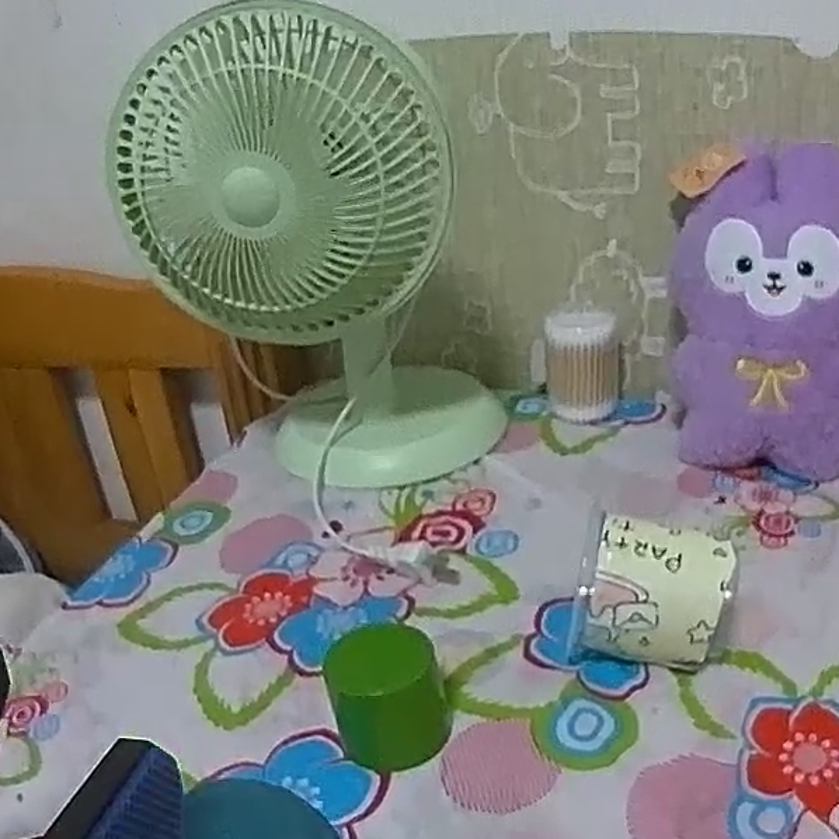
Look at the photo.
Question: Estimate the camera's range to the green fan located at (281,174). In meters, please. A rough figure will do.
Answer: Estimated at 0.43 m.

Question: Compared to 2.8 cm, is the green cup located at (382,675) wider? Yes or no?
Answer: yes

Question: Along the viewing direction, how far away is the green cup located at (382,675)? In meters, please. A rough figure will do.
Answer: Estimated at 0.35 m.

